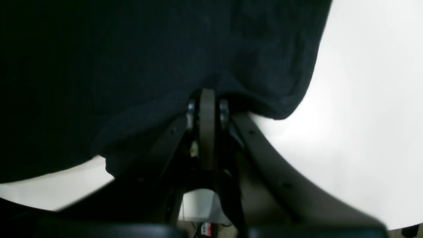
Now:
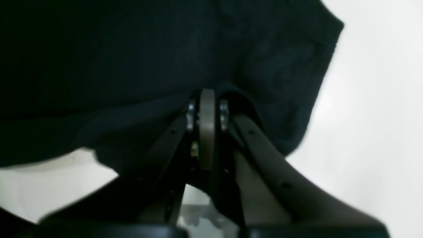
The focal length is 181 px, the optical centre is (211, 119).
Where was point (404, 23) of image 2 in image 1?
out of view
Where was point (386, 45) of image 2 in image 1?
out of view
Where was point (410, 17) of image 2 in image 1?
out of view
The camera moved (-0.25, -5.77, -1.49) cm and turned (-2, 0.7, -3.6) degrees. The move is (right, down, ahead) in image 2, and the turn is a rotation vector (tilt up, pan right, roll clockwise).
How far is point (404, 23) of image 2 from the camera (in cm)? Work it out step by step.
Same point in image 1: out of view, so can't triangulate
Depth by eye ≈ 17.5 cm
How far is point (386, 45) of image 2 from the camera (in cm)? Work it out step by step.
Same point in image 1: out of view, so can't triangulate
Depth by eye ≈ 17.7 cm
